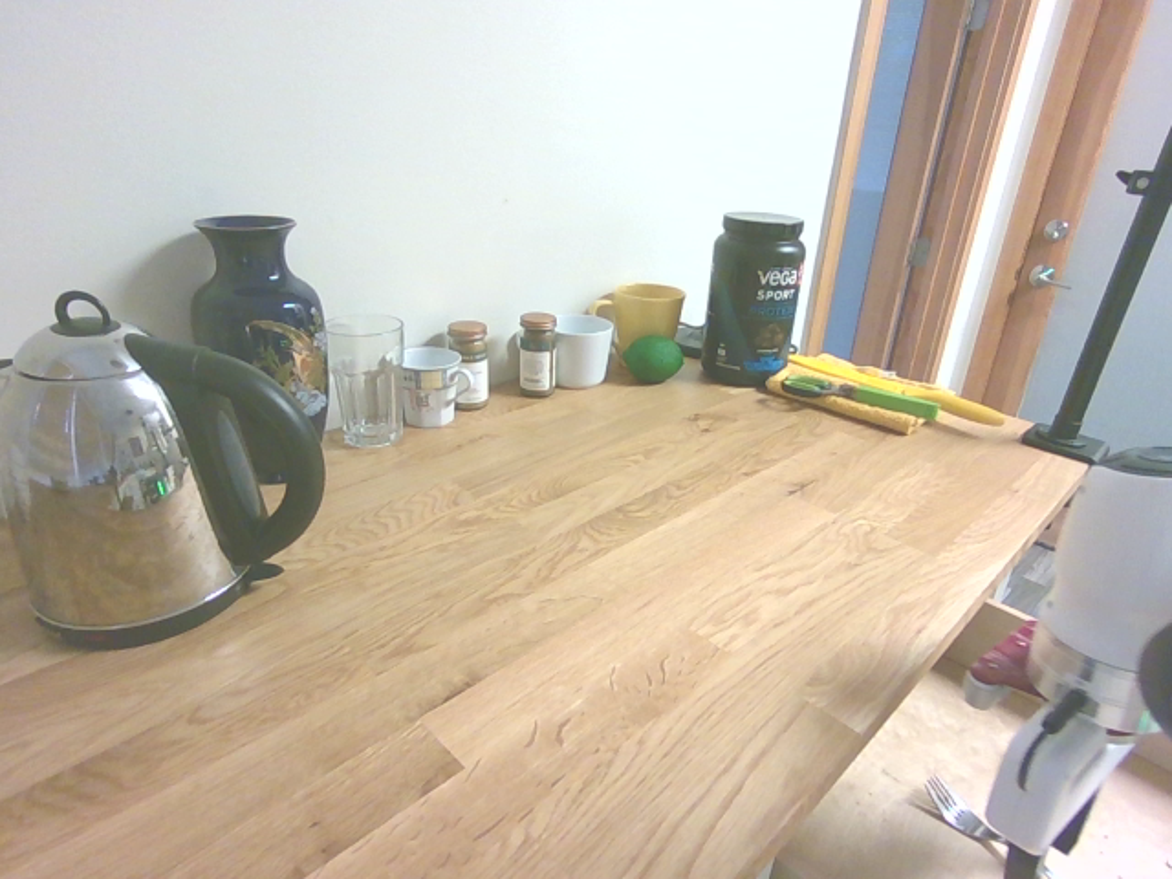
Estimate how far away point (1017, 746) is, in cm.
45.7
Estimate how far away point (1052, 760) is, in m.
0.44
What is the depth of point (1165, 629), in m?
0.43
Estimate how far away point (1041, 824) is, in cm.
44.3
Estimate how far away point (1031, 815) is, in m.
0.45
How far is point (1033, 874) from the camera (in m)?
0.51
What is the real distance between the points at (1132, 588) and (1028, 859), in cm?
22.8
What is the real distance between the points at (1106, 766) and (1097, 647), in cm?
12.2
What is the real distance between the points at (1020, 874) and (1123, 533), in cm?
27.9
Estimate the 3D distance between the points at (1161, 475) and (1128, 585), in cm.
6.8
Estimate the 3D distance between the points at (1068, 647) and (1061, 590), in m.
0.04
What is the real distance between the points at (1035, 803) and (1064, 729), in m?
0.05
